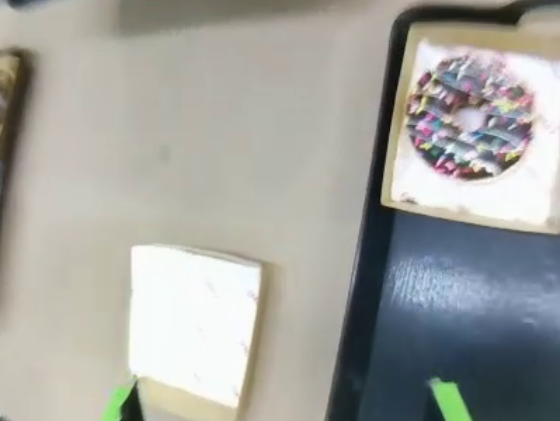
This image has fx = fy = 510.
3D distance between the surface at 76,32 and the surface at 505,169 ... 54 cm
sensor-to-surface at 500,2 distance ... 38 cm
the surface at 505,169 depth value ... 33 cm
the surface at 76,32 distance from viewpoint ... 60 cm
